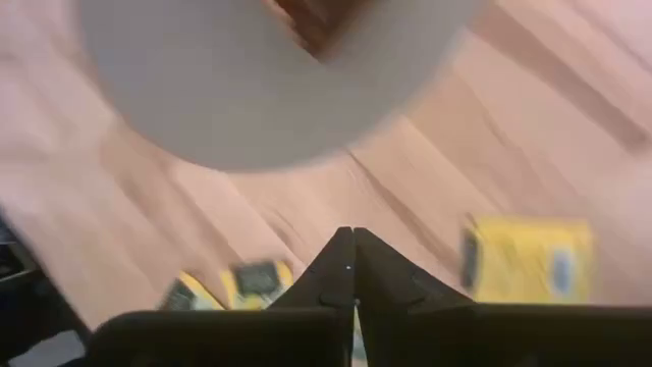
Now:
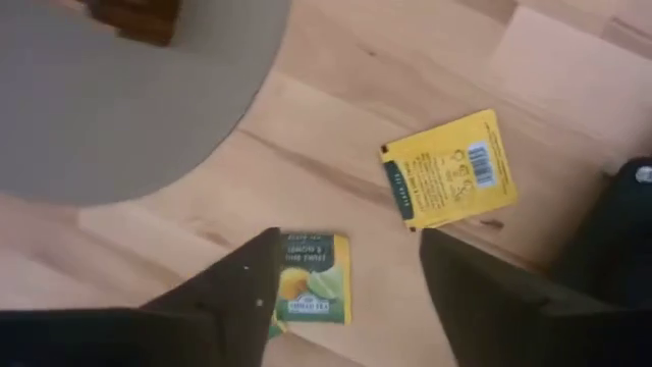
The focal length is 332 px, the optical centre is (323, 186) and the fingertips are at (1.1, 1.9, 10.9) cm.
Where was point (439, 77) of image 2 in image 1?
[549, 177]
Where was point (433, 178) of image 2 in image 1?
[509, 266]
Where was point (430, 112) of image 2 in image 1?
[525, 200]
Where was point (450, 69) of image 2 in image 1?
[563, 174]
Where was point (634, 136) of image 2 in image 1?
out of view
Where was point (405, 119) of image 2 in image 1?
[499, 197]
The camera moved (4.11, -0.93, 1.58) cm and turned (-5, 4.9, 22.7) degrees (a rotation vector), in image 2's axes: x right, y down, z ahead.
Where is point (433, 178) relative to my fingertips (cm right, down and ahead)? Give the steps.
Same point in image 1: (509, 266)
Lens distortion: small
Corrected for the turn = (509, 266) rotated by (5, -4.9, -22.7) degrees = (483, 166)
Disparity in x = 483 - 433 = 50 px
Pixels from centre = 483 - 323 = 160 px
Depth = (focal length * move right - pixels from centre * move ahead) / disparity = (332 * 4.11 - 160 * 1.58) / 50 = (1364.52 - 252.8) / 50 = 1111.72 / 50 = 22.2 cm
Right of the camera = (x - centre x) * depth / focal length = (433 - 323) * 22.2 / 332 = 7.4 cm
Down from the camera = (y - centre y) * depth / focal length = (178 - 186) * 22.2 / 332 = -0.5 cm
From the fingertips = (right, down, depth) - fingertips = (7.4, -0.5, 22.2) - (1.1, 1.9, 10.9) = (6.3, -2.4, 11.3) cm
If I closed now, would that point be between the fingertips? no
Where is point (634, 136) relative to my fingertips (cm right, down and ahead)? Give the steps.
Same point in image 1: out of view, so can't triangulate
Estimated depth: about 20.3 cm
Right of the camera: about 19.3 cm
Down from the camera: about -3.1 cm
From the fingertips = (right, down, depth) - fingertips = (19.3, -3.1, 20.3) - (1.1, 1.9, 10.9) = (18.2, -5.0, 9.4) cm
If I closed now, would that point be between the fingertips? no
